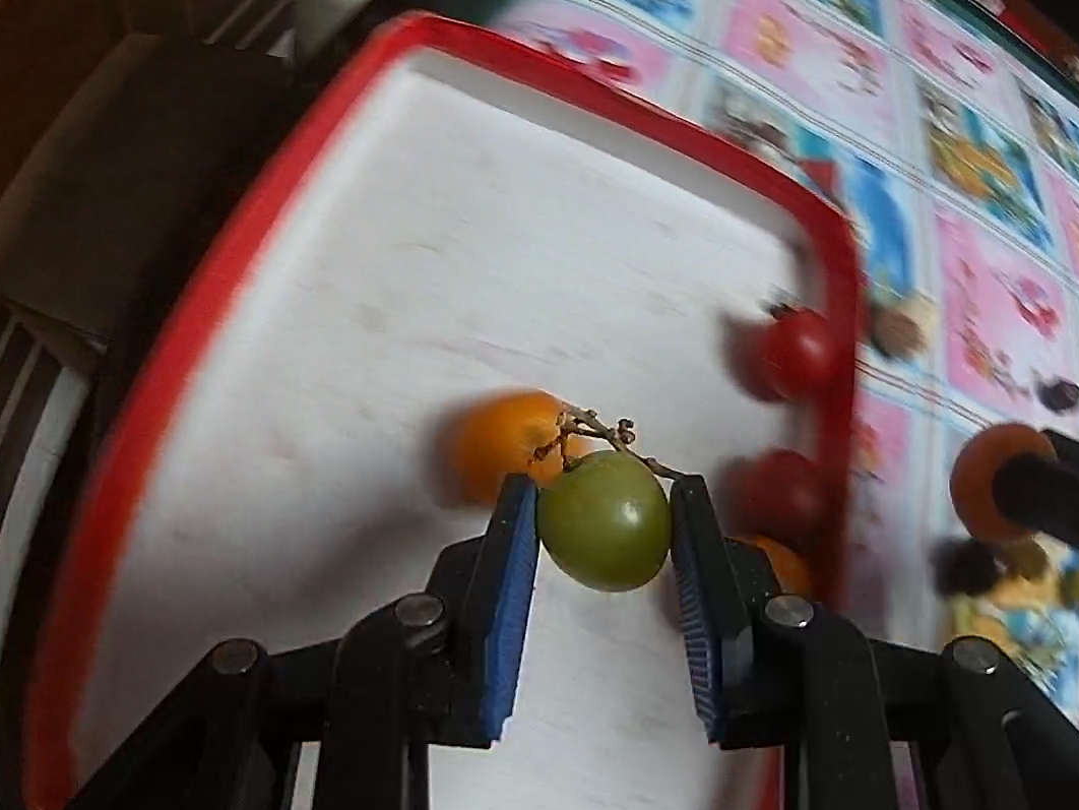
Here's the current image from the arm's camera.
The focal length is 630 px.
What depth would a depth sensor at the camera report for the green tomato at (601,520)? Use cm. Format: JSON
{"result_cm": 10.9}

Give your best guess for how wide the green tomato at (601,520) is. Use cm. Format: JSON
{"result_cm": 2.4}

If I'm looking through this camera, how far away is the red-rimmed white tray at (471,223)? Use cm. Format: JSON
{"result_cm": 20.9}

